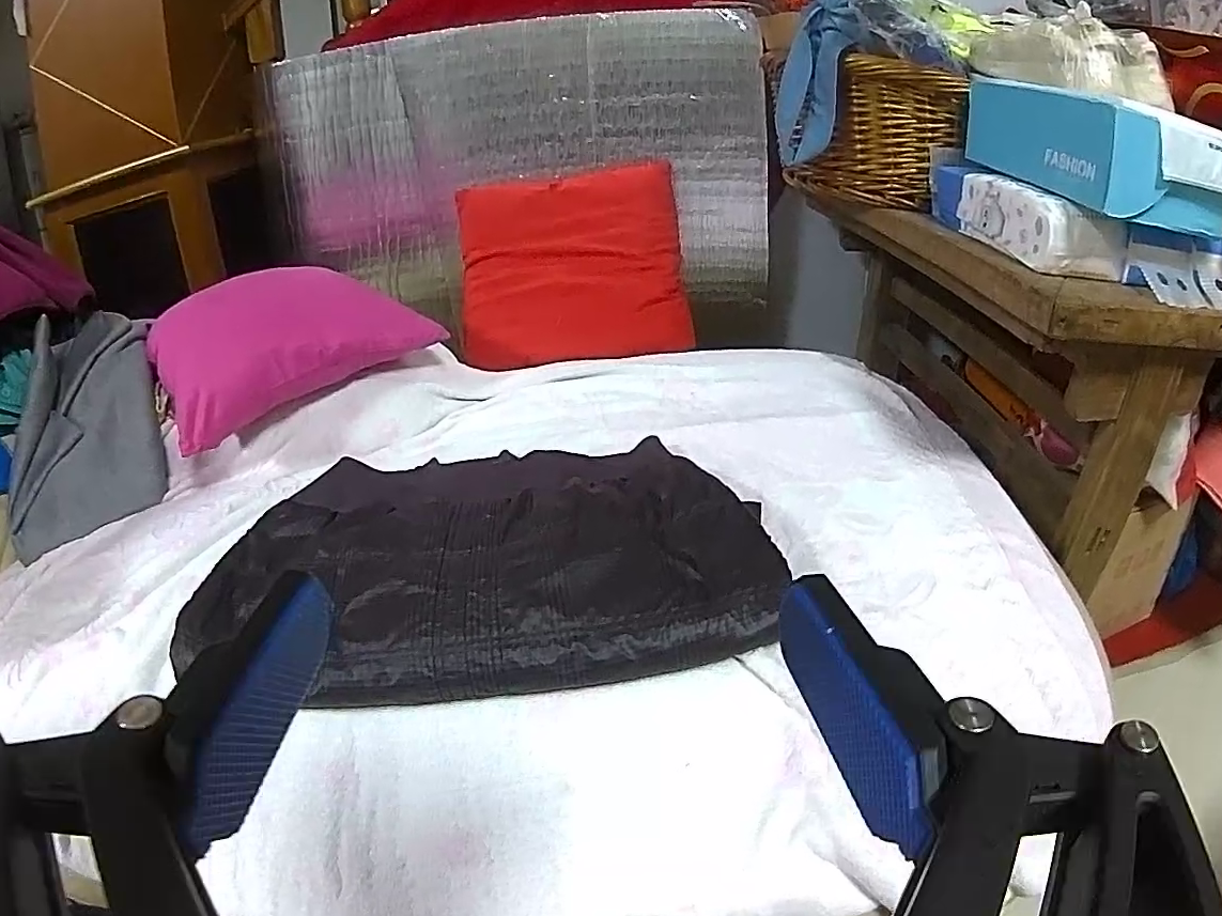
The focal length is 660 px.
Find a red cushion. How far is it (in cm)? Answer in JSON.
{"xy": [575, 264], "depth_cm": 116.5}
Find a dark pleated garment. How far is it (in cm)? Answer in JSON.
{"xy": [479, 585], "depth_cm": 52.1}
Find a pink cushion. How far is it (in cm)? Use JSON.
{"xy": [281, 339], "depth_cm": 84.2}
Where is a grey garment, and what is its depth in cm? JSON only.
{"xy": [83, 424], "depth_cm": 82.6}
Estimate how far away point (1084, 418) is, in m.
0.562
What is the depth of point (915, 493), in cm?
65.9
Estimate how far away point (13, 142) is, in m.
3.306
